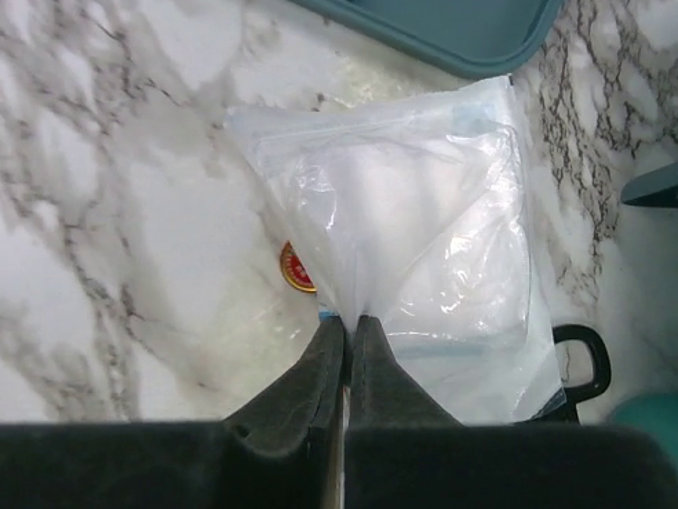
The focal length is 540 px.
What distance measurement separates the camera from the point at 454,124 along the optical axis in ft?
0.487

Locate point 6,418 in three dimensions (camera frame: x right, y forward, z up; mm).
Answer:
(-150, 253, -74)

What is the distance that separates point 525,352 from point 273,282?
118 mm

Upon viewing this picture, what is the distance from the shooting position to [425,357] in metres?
0.147

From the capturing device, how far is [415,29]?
0.225m

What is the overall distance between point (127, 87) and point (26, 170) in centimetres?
5.9

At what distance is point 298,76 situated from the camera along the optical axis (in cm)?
23.2

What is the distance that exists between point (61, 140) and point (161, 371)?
0.365ft

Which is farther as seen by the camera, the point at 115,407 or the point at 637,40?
the point at 115,407

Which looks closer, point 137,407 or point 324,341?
point 324,341

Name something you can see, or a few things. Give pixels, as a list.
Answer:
- small orange-red disc (295,271)
- clear plastic bag (408,220)

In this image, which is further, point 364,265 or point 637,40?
point 637,40

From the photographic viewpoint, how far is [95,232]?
0.245 metres

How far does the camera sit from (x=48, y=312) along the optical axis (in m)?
0.249

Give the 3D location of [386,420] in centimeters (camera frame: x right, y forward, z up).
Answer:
(0.7, 7.9, -2.4)

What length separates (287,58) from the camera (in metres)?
0.233

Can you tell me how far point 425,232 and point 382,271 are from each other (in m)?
0.016

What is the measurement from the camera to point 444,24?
0.732 feet
